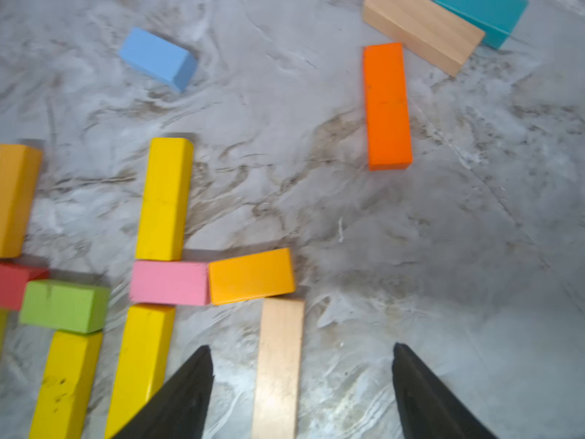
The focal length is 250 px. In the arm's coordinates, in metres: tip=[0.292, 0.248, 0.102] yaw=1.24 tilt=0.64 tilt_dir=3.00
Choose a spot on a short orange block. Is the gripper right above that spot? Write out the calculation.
Short orange block: at (383, 58)
Going straight down, the gripper lands at: (322, 313)
Error right in the image ≈ 0.049 m
Error up in the image ≈ 0.175 m
Image right, in the arm's axes = (cos(yaw), sin(yaw)) = (cos(1.24), sin(1.24)) = (0.325, 0.946)
Image up, in the arm's axes = (-sin(yaw), cos(yaw)) = (-0.946, 0.325)
Move = error right × image right + error up × image up = 0.049 × (0.325, 0.946) + 0.175 × (-0.946, 0.325) = (-0.150, 0.103) m
Target = tip + move = (0.292, 0.248) + (-0.150, 0.103) = (0.142, 0.351) m
Length of the move = √((-0.150)² + 0.103²) = 0.182 m
Lined up (within 0.02 m)? 0.182 ≥ 0.02, so no
